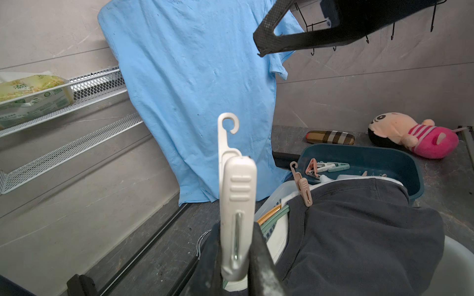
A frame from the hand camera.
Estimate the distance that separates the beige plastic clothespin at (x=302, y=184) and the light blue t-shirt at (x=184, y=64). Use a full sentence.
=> In the real scene, the beige plastic clothespin at (x=302, y=184) and the light blue t-shirt at (x=184, y=64) are separated by 15.2 inches, point to point.
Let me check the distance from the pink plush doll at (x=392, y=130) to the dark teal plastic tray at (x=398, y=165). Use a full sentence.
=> The distance from the pink plush doll at (x=392, y=130) to the dark teal plastic tray at (x=398, y=165) is 4.6 inches.
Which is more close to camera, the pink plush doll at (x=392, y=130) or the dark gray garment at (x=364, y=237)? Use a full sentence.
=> In the depth comparison of the pink plush doll at (x=392, y=130) and the dark gray garment at (x=364, y=237), the closer one is the dark gray garment.
